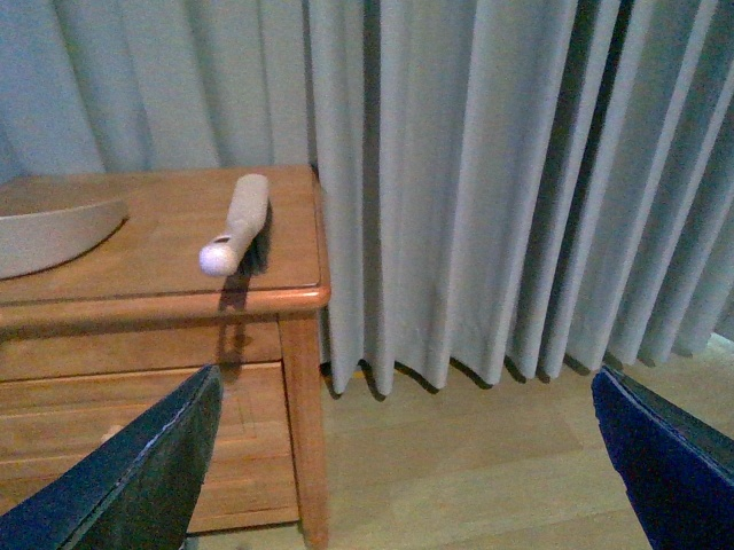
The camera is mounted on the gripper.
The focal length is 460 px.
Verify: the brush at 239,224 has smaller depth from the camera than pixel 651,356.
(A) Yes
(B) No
A
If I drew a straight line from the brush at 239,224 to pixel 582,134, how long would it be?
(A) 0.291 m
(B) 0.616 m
B
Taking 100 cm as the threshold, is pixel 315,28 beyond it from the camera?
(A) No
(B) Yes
A
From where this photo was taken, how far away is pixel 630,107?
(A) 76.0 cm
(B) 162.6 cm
A
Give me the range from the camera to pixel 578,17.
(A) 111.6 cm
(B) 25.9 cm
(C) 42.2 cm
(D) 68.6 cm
D
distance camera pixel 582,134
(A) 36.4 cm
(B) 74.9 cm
B
